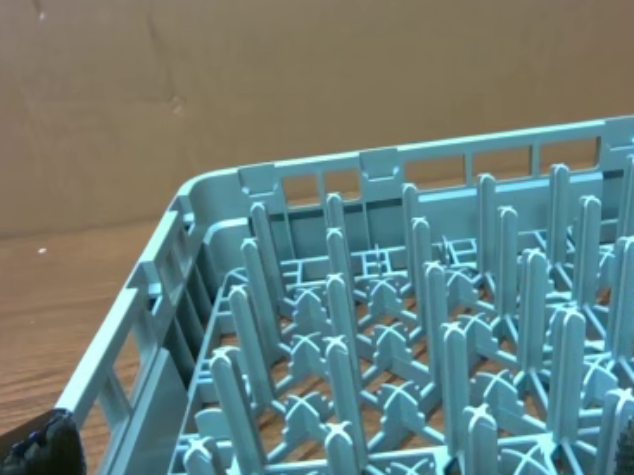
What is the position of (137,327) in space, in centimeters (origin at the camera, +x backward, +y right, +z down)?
(-31.1, -9.8, 4.9)

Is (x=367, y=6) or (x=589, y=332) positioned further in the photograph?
(x=367, y=6)

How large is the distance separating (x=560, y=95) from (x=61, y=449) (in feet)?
1.926

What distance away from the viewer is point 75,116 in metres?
0.589

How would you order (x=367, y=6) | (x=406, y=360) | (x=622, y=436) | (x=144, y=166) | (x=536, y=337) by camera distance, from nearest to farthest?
(x=622, y=436), (x=536, y=337), (x=406, y=360), (x=367, y=6), (x=144, y=166)

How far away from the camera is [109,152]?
1.991 ft

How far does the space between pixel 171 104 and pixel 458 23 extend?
29.8 centimetres

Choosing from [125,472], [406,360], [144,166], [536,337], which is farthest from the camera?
[144,166]

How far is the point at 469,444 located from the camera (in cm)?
20.5

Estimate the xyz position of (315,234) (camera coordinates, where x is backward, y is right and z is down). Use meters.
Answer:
(-0.462, -0.001, -0.003)

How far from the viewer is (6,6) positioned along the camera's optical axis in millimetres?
541

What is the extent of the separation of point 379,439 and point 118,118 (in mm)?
441

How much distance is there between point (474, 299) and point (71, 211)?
1.509 feet

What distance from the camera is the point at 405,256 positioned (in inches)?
17.96

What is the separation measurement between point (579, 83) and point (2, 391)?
0.582 meters

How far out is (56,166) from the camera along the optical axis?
61.5 centimetres

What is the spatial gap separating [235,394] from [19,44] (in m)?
0.465

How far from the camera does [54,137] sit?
1.968ft

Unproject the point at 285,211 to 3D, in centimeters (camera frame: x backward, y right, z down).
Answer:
(-45.3, -2.4, -2.1)

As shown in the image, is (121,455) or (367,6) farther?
(367,6)

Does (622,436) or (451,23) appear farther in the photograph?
(451,23)

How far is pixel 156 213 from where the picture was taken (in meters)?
0.638

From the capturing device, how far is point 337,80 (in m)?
0.567
